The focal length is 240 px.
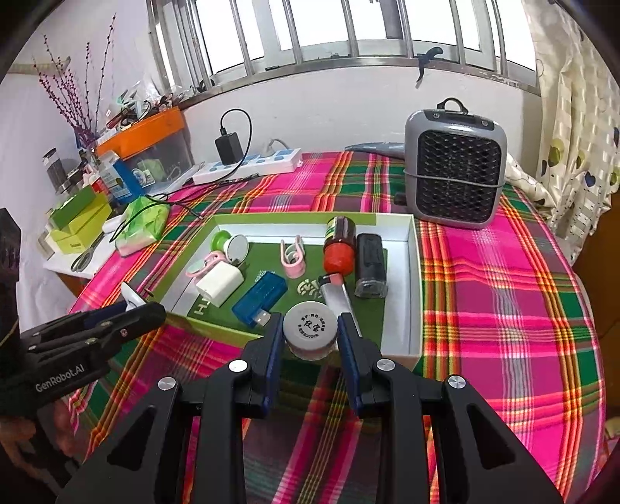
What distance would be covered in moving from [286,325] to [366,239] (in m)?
0.139

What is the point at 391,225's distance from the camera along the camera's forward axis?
23.0 centimetres

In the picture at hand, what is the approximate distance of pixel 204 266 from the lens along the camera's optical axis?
23.8cm

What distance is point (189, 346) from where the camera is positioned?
0.193m

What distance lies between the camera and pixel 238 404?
65 mm

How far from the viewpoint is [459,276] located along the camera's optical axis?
193mm

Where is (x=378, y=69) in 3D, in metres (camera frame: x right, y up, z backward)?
(0.168, 0.455, -0.415)

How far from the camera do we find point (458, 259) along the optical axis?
0.677 feet

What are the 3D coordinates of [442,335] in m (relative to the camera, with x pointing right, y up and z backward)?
(0.105, -0.059, -0.159)

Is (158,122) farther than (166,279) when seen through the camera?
Yes

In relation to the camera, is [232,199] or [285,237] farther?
[232,199]

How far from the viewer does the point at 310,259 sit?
24.6 centimetres

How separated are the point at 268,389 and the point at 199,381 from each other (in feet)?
0.087

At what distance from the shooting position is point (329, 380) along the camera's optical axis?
0.155 meters

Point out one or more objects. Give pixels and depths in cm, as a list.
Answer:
- round white jar (309, 330): 11.0 cm

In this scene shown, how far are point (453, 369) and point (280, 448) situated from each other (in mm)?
134

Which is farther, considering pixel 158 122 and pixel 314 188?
pixel 158 122

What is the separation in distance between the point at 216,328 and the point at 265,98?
598mm
